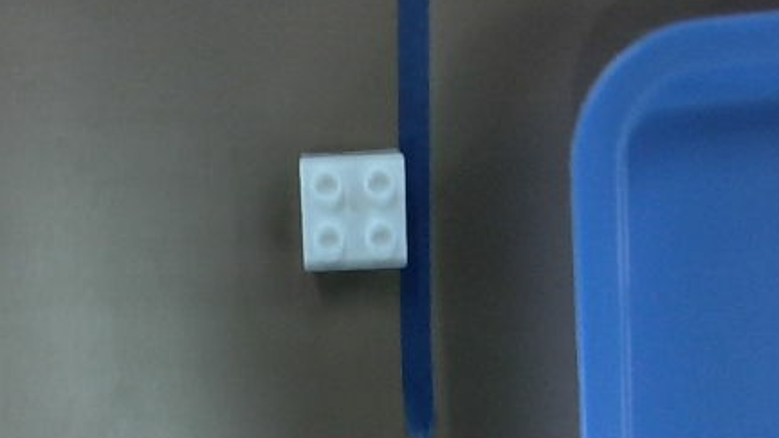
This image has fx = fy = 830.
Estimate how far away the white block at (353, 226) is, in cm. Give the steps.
Actual size ~ 3.6 cm
Endpoints: (351, 153), (355, 268)
Size in the image = sqrt((355 - 351)**2 + (268 - 153)**2) = 115 px
Distance = focal length * actual size / size in the image = 830 * 3.6 / 115 = 26.0 cm
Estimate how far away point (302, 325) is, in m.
0.28
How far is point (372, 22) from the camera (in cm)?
26.2
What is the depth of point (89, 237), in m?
0.28
